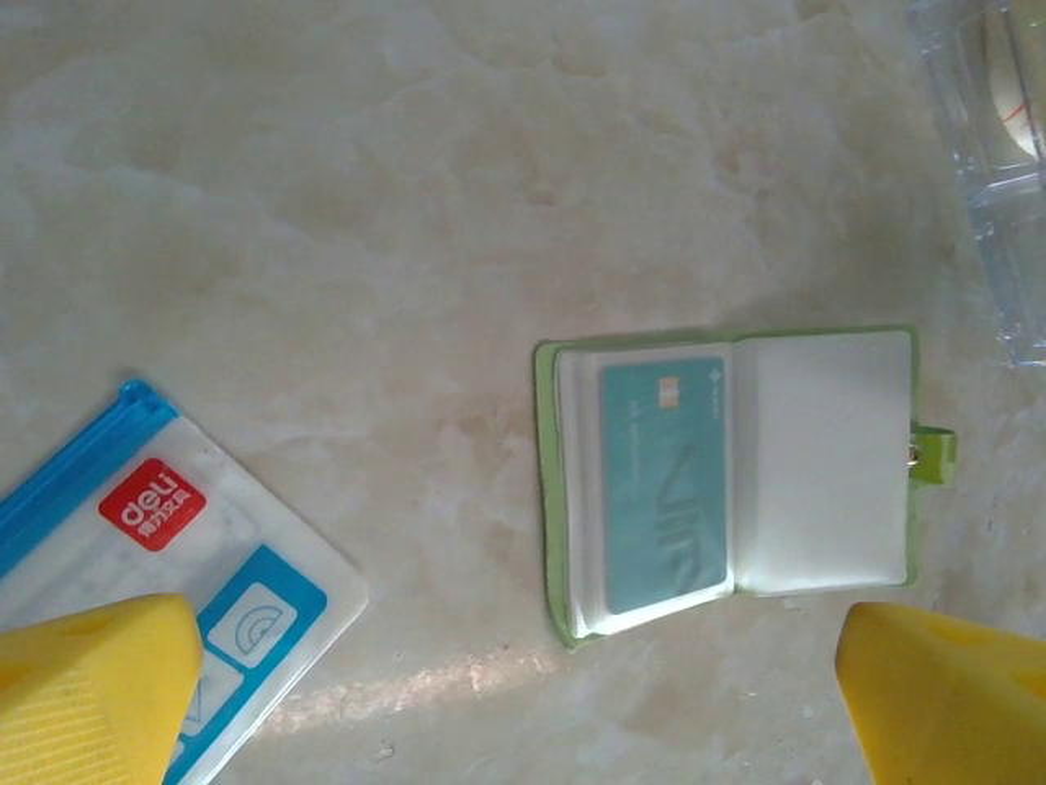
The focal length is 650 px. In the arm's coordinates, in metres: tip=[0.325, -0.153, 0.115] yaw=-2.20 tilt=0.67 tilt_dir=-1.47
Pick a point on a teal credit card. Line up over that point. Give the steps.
Teal credit card: pixel (662, 412)
Going straight down, the gripper lands at: (335, 511)
Error right in the picture: about 0.109 m
Error up in the picture: about 0.025 m
Picture right, in the arm's axes = (cos(yaw), sin(yaw)) = (cos(-2.20), sin(-2.20)) = (-0.589, -0.808)
Picture up, in the arm's axes = (-sin(yaw), cos(yaw)) = (0.808, -0.589)
Move = error right * picture right + error up * picture up = 0.109 * (-0.589, -0.808) + 0.025 * (0.808, -0.589) = (-0.044, -0.103) m
Target = tip + move = (0.325, -0.153) + (-0.044, -0.103) = (0.281, -0.256) m
Distance to move = sqrt((-0.044)^2 + (-0.103)^2) = 0.112 m
Lined up to begin with (within 0.02 m)? 0.112 >= 0.02, so no
